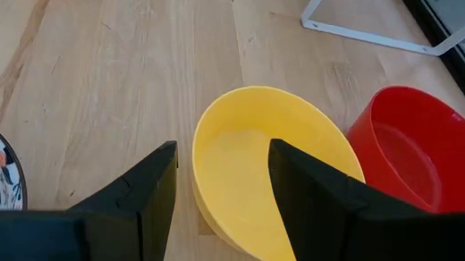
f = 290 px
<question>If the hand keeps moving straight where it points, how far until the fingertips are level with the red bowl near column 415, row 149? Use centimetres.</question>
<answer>The axial distance from the jaws to the red bowl near column 415, row 149 is 15.1 cm.</answer>
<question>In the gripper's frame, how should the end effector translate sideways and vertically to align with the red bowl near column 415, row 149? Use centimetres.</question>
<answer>The alignment correction needed for the red bowl near column 415, row 149 in the gripper's frame is 20.7 cm to the right and 8.8 cm down.</answer>
